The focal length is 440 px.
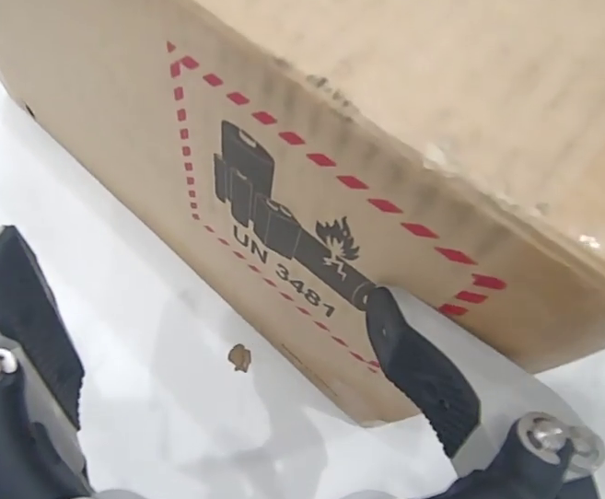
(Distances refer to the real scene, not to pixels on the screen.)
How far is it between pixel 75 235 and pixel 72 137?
55mm

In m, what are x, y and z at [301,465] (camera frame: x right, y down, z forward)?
(0.000, 0.099, 0.204)

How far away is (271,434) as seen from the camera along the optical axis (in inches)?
8.17

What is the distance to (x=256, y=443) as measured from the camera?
0.20m

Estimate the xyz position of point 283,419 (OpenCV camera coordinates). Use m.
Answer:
(-0.009, 0.081, 0.212)

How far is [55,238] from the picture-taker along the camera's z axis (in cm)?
23.3

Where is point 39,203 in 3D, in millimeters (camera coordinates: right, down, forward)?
(-155, -27, 240)

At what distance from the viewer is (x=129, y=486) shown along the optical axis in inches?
7.35

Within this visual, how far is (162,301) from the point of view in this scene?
22.8 cm

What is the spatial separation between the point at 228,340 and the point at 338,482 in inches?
3.25

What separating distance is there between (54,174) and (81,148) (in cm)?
3.9

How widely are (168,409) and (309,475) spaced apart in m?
0.07

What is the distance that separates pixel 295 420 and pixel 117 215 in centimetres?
14.8

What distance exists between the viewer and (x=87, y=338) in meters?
0.21

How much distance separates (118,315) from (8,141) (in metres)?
0.14

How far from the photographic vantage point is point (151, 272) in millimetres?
233

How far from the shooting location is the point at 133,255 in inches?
9.29

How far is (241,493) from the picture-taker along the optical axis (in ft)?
0.64
